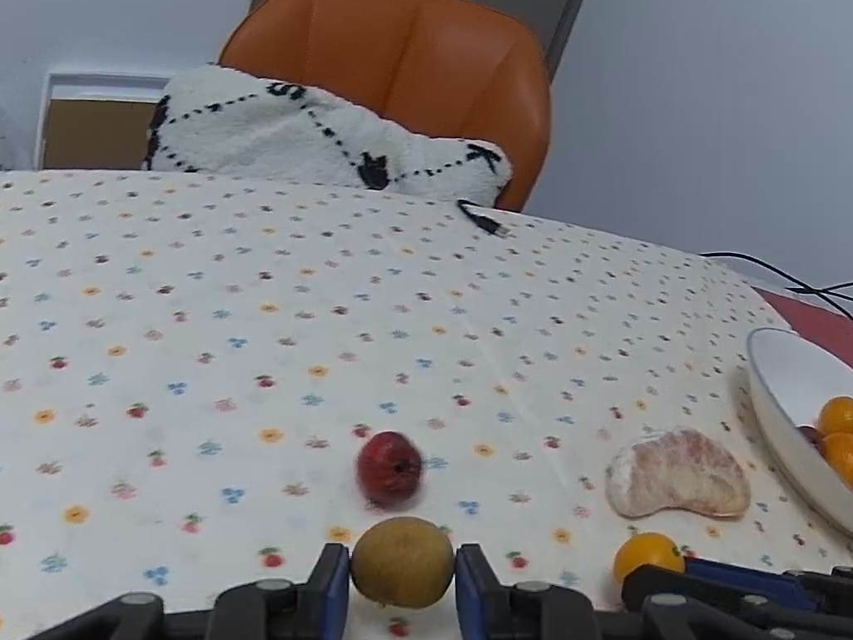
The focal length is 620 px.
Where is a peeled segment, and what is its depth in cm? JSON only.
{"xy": [677, 470], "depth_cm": 26.9}
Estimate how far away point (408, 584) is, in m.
0.151
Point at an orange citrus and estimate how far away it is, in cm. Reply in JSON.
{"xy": [849, 458], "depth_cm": 29.7}
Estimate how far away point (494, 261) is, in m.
0.417
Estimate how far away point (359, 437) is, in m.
0.249
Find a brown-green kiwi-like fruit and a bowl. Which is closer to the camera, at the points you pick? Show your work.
Brown-green kiwi-like fruit: at (400, 556), depth ≈ 15.2 cm
Bowl: at (793, 376), depth ≈ 39.3 cm
Comparison: 15.2 < 39.3
Closer to the camera: brown-green kiwi-like fruit
